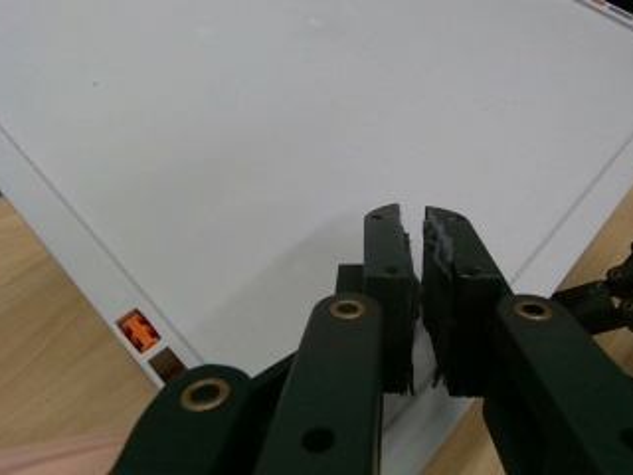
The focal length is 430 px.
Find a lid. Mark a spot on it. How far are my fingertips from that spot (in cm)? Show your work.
Where the fingertips would meet: pixel (408, 245), depth ≈ 11.2 cm
Lid: pixel (248, 127), depth ≈ 13.2 cm
Ahead = object depth − fingertip depth = 13.2 − 11.2 = 2.0 cm
Right of the fingertips ≈ -4.7 cm
Down from the fingertips ≈ -3.6 cm
Distance = √(ahead² + right² + down²) = √(2.0² + (-4.7)² + (-3.6)²) = 6.2 cm
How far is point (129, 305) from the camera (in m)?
0.094
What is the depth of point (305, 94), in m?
0.143
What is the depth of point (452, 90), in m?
0.155
